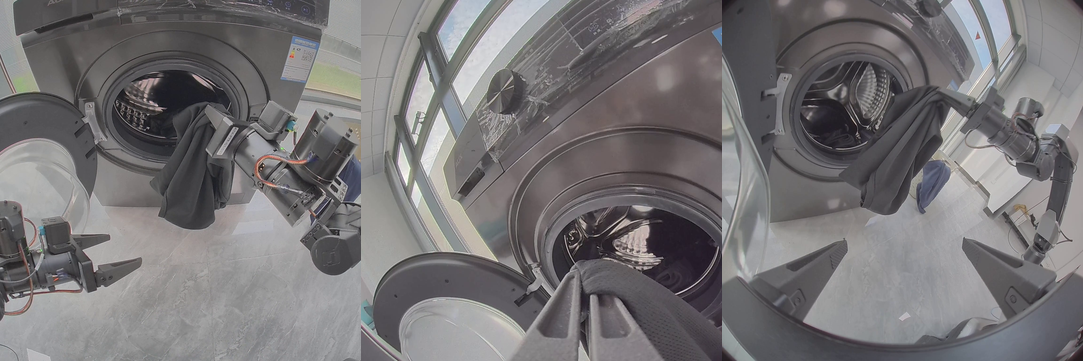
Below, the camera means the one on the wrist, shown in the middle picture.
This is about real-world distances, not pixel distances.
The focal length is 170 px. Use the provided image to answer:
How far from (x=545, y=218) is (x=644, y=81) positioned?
0.223m

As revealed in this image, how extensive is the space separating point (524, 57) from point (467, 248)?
8.769ft

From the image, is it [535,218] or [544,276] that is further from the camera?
[544,276]

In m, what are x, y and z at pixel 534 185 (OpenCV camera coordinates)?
(-0.010, 0.007, 0.253)

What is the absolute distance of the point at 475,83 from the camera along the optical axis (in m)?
1.393

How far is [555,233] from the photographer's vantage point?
25.9 cm

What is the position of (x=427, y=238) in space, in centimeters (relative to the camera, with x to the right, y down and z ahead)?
(-216.9, 104.2, 291.5)

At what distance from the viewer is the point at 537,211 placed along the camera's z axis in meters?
0.273

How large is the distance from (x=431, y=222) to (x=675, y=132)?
3203 mm

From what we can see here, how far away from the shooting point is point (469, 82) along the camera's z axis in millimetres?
1430

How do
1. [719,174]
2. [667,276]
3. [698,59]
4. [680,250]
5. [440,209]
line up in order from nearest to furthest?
[698,59] → [719,174] → [667,276] → [680,250] → [440,209]

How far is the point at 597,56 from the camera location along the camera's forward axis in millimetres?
137

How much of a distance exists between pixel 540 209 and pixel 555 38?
0.763 feet

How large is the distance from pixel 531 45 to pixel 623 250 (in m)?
0.618

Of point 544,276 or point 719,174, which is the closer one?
point 719,174

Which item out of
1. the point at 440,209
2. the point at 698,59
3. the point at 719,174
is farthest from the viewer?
the point at 440,209

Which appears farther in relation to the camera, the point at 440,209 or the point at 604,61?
the point at 440,209

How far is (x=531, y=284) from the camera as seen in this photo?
1.064 ft

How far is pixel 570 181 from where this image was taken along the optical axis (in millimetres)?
220

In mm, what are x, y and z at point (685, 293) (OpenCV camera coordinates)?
(273, 233, 221)

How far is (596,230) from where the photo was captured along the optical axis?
1.867ft

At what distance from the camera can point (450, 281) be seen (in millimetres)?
285

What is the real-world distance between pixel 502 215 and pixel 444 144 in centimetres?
191.4
